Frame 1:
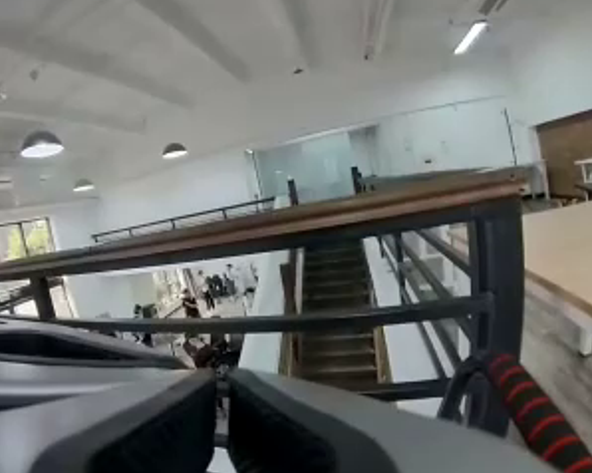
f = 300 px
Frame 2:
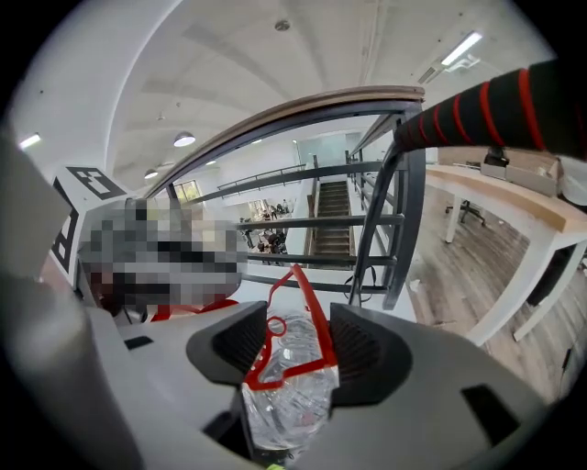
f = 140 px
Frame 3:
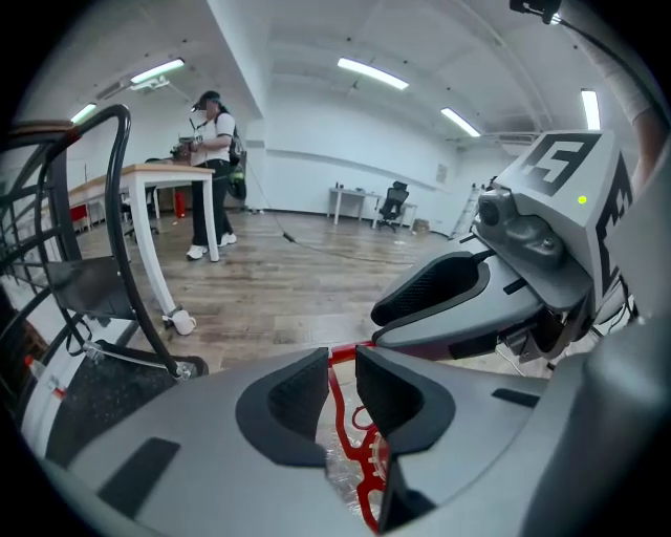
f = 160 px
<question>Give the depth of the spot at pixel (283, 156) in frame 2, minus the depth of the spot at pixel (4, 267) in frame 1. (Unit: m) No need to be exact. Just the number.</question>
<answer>5.4</answer>
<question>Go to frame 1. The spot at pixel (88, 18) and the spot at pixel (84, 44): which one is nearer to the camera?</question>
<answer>spot at pixel (88, 18)</answer>
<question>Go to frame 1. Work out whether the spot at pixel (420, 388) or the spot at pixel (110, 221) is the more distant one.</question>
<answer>spot at pixel (110, 221)</answer>
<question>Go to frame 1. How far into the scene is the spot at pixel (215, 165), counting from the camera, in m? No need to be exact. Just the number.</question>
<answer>6.9</answer>
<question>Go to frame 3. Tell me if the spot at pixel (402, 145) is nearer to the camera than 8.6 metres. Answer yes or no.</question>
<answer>yes</answer>
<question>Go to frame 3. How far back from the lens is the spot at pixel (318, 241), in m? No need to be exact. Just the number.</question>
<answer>2.1</answer>
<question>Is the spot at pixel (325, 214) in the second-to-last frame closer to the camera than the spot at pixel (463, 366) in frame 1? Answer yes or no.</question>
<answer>no</answer>
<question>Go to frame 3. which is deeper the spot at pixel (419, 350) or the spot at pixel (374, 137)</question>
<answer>spot at pixel (374, 137)</answer>
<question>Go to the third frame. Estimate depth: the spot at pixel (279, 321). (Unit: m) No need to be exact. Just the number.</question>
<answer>0.8</answer>
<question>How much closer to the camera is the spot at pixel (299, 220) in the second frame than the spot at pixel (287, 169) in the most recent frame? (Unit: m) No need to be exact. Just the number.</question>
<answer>2.7</answer>
